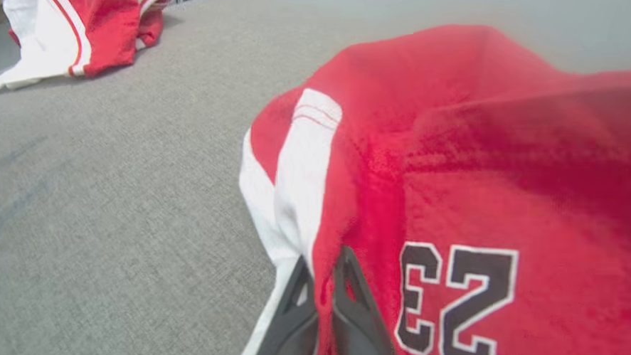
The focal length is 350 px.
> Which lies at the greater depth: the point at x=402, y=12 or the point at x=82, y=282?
The point at x=402, y=12.
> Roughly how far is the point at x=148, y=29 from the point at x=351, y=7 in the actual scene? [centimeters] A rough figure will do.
Approx. 49 cm.
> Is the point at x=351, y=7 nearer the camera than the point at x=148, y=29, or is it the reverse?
The point at x=148, y=29.
